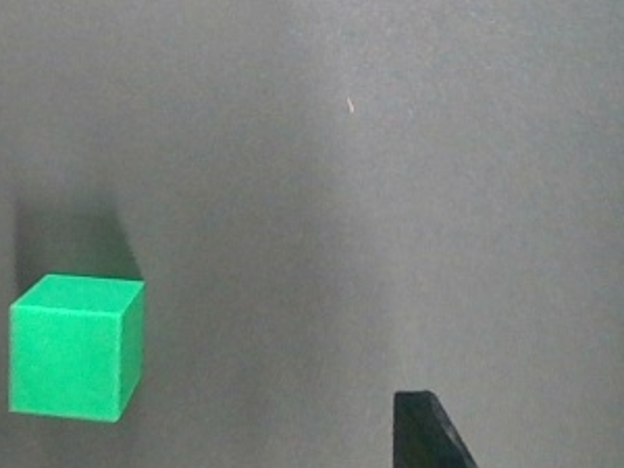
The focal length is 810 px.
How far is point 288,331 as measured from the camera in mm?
280

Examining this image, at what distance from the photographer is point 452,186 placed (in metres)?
0.268

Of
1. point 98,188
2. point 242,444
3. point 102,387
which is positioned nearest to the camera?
point 102,387

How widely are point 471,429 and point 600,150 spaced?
102 millimetres

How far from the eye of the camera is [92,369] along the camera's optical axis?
246 millimetres

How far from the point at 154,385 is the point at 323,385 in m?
0.058

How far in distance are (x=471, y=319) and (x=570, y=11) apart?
104 mm

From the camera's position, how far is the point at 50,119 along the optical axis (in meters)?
0.262

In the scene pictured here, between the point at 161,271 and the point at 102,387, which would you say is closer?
the point at 102,387

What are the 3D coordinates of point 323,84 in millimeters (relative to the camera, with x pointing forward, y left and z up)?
(260, -3, 49)

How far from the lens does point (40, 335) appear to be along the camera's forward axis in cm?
24.3

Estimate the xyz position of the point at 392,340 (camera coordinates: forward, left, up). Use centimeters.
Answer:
(28.0, -2.6, -3.5)

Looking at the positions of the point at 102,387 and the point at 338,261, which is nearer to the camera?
the point at 102,387

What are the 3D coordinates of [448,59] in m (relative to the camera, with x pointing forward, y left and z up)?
(0.258, -0.043, 0.056)

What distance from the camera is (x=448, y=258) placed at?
274mm

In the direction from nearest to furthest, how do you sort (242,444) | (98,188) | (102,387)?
1. (102,387)
2. (98,188)
3. (242,444)

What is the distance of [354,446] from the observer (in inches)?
11.38

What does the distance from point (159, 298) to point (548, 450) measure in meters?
0.140

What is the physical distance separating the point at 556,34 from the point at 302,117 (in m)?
0.083

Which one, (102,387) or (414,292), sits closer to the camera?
(102,387)

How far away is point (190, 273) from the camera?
10.83 inches

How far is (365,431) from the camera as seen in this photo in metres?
0.288

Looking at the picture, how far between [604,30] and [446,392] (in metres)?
0.128
